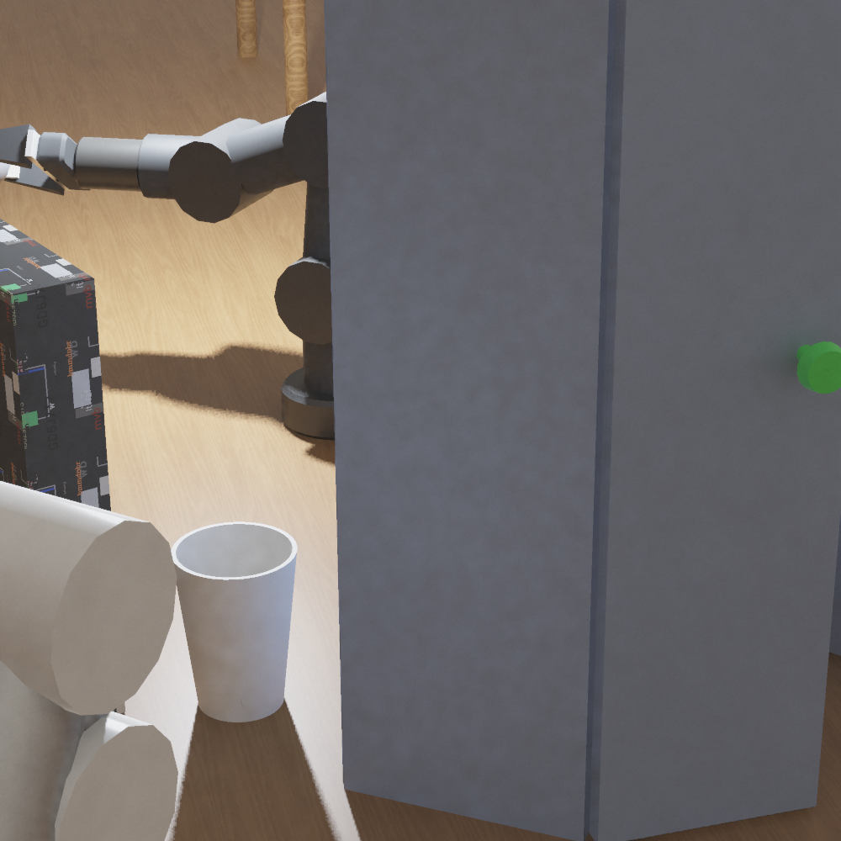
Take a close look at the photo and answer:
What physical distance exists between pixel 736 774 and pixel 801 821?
5.4 centimetres

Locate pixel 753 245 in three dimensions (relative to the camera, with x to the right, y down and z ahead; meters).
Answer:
(0.172, -0.090, 1.086)

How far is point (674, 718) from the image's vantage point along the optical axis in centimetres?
119.0

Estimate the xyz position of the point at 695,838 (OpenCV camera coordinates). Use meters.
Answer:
(0.160, 0.243, 1.220)

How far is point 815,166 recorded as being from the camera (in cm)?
107.8

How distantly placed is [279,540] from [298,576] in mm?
179

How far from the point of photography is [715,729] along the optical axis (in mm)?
1201

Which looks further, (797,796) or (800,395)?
(797,796)

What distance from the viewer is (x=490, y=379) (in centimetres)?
112.5

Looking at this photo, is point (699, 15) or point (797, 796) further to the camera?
point (797, 796)

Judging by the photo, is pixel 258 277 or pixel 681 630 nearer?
pixel 681 630

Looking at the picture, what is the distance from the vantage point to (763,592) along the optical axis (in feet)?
3.85

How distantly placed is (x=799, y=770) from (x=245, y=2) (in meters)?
1.91

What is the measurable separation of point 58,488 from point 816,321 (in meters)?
0.46

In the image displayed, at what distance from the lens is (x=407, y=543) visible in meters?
1.19

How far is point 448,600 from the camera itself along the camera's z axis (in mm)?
1189

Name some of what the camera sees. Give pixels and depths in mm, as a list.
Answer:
- cup (237,616): 1299 mm

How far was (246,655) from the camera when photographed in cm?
131.5
